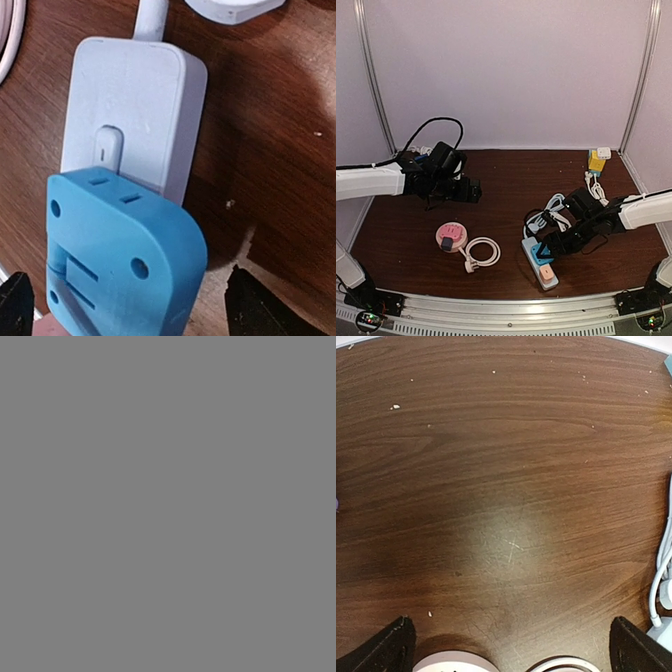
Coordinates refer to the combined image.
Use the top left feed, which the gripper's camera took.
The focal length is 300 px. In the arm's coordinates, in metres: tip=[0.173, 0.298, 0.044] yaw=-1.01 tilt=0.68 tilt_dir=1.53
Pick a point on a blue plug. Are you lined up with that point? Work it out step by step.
Blue plug: at (121, 259)
Spot straight below the gripper: (130, 290)
Offset right in the picture ≈ 0.009 m (as if seen from straight overhead; perspective puts the point's pixel left of the landing spot)
Offset up in the picture ≈ 0.022 m
Picture right, in the arm's axes = (cos(yaw), sin(yaw)) = (cos(-1.01), sin(-1.01)) = (0.532, -0.847)
Picture up, in the arm's axes = (-sin(yaw), cos(yaw)) = (0.847, 0.532)
Move = offset right * picture right + offset up * picture up = 0.009 * (0.532, -0.847) + 0.022 * (0.847, 0.532) = (0.023, 0.004) m
New position = tip + move = (0.173, 0.298) + (0.023, 0.004) = (0.196, 0.302) m
Length of the move = sqrt(0.023^2 + 0.004^2) = 0.023 m
Lined up (within 0.02 m)? 0.023 >= 0.02, so no
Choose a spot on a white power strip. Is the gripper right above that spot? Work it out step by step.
White power strip: at (134, 113)
Spot straight below the gripper: (130, 290)
Offset right in the picture ≈ 0.000 m
Offset up in the picture ≈ 0.059 m
Picture right, in the arm's axes = (cos(yaw), sin(yaw)) = (cos(-1.01), sin(-1.01)) = (0.532, -0.847)
Picture up, in the arm's axes = (-sin(yaw), cos(yaw)) = (0.847, 0.532)
Move = offset right * picture right + offset up * picture up = 0.000 * (0.532, -0.847) + 0.059 * (0.847, 0.532) = (0.050, 0.031) m
New position = tip + move = (0.173, 0.298) + (0.050, 0.031) = (0.223, 0.329) m
Length of the move = sqrt(0.050^2 + 0.031^2) = 0.059 m
Lined up (within 0.02 m)? 0.059 >= 0.02, so no
